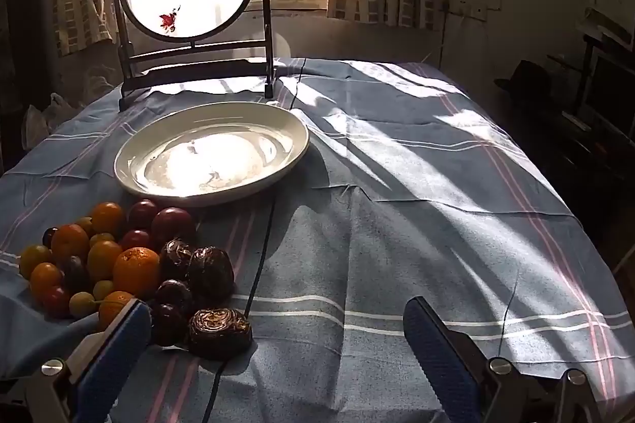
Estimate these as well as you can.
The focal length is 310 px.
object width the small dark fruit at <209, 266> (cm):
3.6
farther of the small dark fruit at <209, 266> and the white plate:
white plate
